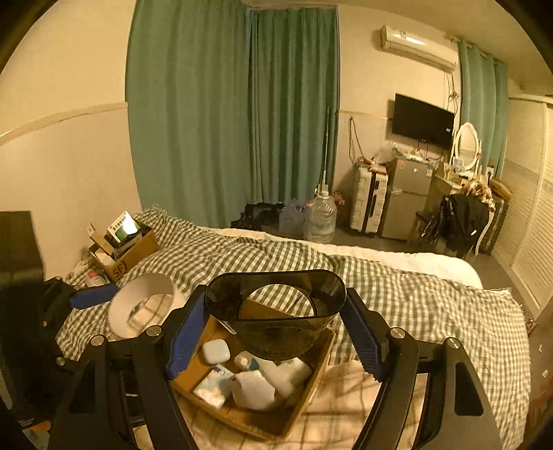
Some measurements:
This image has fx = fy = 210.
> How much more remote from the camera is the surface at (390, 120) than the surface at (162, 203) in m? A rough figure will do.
0.6 meters.
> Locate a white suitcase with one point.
(368, 201)
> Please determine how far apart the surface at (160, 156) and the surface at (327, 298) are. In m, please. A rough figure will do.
1.2 meters.
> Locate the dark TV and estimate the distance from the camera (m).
(423, 119), 1.5 meters
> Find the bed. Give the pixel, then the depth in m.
(397, 287), 0.4 meters
